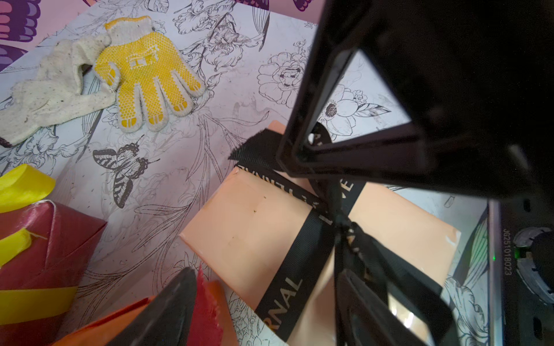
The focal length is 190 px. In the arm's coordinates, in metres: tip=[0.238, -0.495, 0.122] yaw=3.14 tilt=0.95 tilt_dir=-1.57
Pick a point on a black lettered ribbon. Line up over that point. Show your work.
Black lettered ribbon: pixel (288, 269)
Where the gripper would land: (268, 278)
Error right in the picture: about 0.014 m
Error up in the picture: about 0.005 m
Picture right, in the arm's axes = (cos(yaw), sin(yaw)) = (cos(3.14), sin(3.14)) = (-1.000, 0.002)
Picture up, in the arm's axes = (-sin(yaw), cos(yaw)) = (-0.002, -1.000)
Move = error right * picture right + error up * picture up = 0.014 * (-1.000, 0.002) + 0.005 * (-0.002, -1.000) = (-0.014, -0.005) m
New position = tip + move = (0.238, -0.495) + (-0.014, -0.005) = (0.224, -0.500) m
Length of the move = sqrt((-0.014)^2 + (-0.005)^2) = 0.015 m
Already lined up (within 0.02 m)? 0.015 < 0.02, so yes
